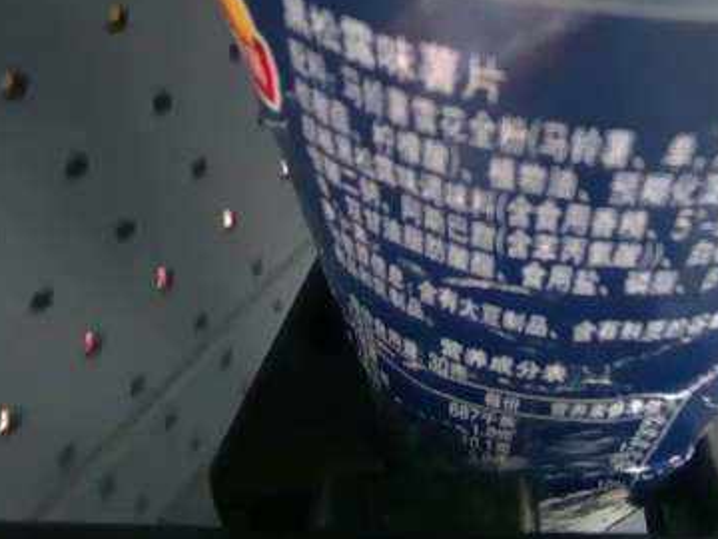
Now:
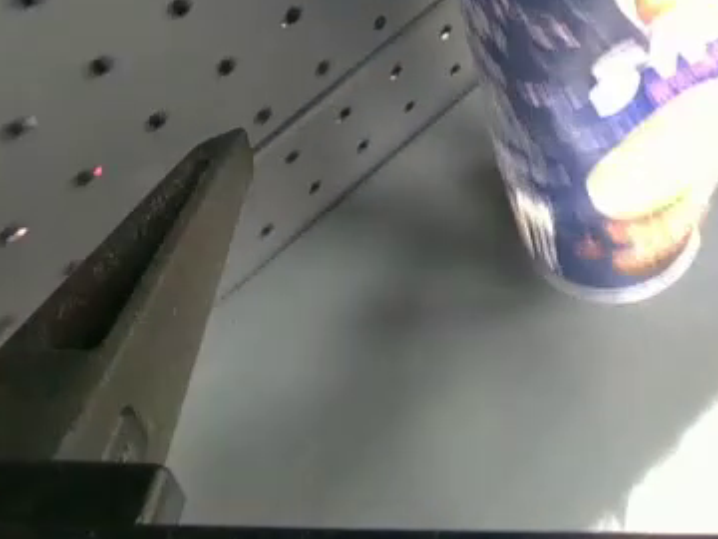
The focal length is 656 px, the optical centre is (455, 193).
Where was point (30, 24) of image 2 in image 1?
out of view
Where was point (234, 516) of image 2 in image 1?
out of view
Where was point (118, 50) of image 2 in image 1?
out of view
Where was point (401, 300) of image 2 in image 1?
out of view
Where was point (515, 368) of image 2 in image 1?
out of view
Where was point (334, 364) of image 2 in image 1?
out of view
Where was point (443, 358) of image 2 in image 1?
out of view
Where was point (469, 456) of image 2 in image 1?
out of view
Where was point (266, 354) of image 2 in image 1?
out of view
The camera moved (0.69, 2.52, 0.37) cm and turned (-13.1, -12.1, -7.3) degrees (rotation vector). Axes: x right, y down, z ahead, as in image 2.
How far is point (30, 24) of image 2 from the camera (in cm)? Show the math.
Same point in image 1: out of view, so can't triangulate
Depth by eye: about 14.3 cm
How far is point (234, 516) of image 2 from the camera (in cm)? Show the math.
Same point in image 1: out of view, so can't triangulate
Depth by eye: about 21.9 cm
